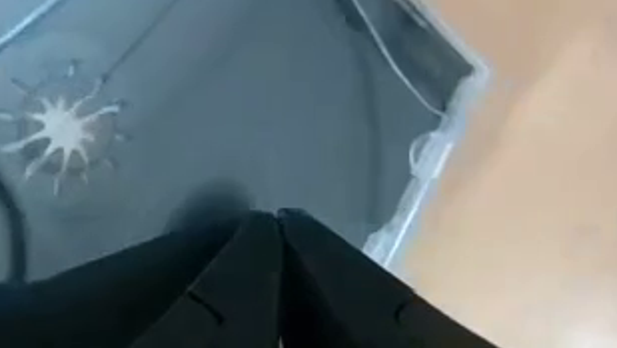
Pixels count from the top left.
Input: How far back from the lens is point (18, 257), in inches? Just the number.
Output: 3.6
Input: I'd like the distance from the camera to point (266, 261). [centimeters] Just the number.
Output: 8.6
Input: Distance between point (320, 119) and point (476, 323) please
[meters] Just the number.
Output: 0.046
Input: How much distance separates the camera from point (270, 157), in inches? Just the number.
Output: 4.5
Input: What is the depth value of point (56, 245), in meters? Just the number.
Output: 0.095
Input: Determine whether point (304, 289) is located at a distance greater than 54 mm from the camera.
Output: Yes
